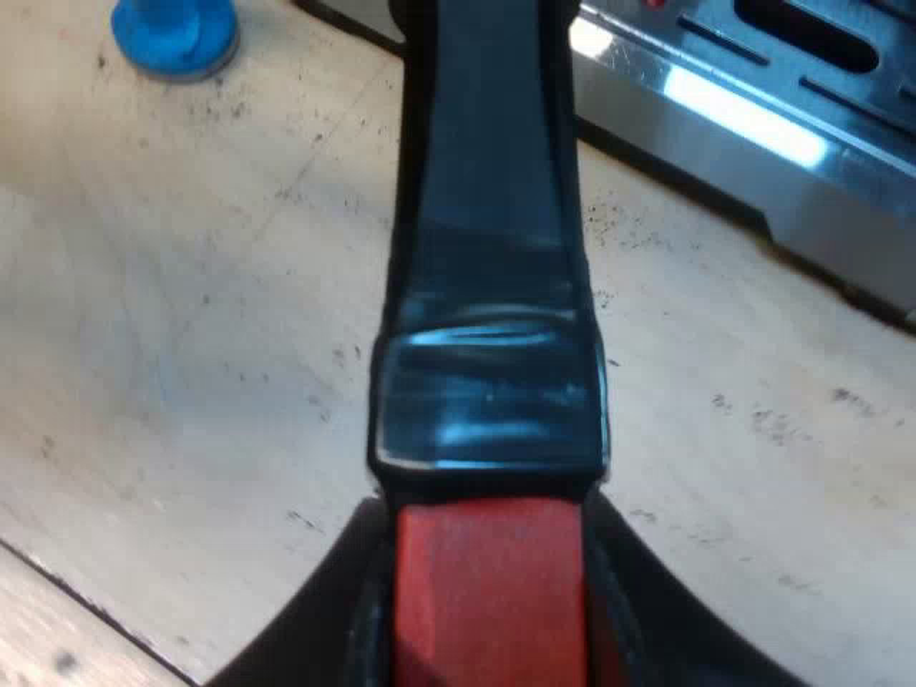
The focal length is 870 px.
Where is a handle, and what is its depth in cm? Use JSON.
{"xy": [487, 258], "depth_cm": 9.8}
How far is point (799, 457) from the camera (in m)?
0.327
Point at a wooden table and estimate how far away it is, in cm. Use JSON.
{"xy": [186, 329], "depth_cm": 33.2}
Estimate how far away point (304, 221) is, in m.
0.351
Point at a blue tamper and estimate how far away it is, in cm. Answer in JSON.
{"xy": [175, 32], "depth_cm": 35.5}
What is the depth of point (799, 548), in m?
0.315
